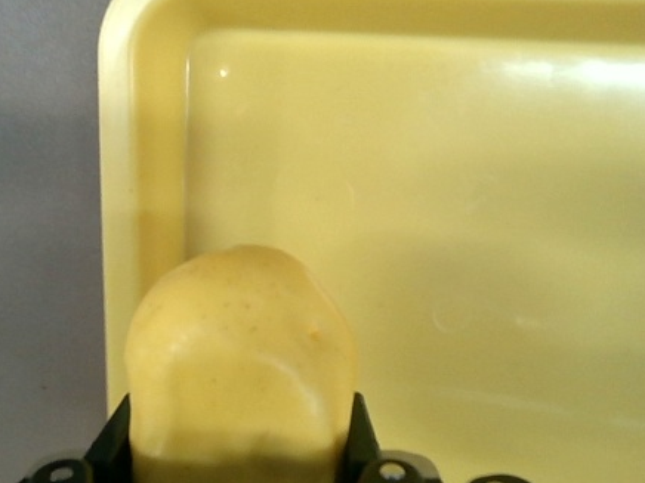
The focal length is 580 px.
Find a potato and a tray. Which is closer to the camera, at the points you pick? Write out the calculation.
Potato: pixel (240, 356), depth: about 12.9 cm
Tray: pixel (493, 142), depth: about 21.9 cm
Compare the depths: 12.9 < 21.9
Closer to the camera: potato
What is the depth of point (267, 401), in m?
0.13
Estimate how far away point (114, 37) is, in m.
0.21
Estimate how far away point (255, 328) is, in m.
0.13
